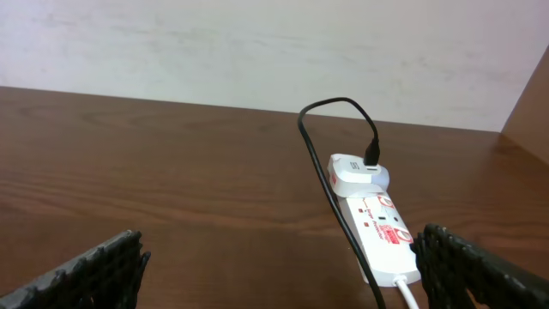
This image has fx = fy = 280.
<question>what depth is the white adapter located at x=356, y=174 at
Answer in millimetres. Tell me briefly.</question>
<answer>The white adapter located at x=356, y=174 appears at a camera distance of 344 mm.</answer>
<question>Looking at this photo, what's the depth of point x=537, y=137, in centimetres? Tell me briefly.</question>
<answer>Along the camera's viewing axis, point x=537, y=137 is 57.5 cm out.</answer>
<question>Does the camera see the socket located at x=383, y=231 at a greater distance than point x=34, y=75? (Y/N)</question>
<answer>N</answer>
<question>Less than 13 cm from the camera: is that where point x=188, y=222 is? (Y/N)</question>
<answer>N</answer>
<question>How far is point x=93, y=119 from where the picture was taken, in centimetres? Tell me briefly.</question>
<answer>The estimated depth of point x=93, y=119 from the camera is 50.1 cm.</answer>
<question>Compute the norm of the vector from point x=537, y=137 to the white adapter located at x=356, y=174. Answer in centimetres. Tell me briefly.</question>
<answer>The Euclidean distance from point x=537, y=137 to the white adapter located at x=356, y=174 measures 50.9 cm.</answer>
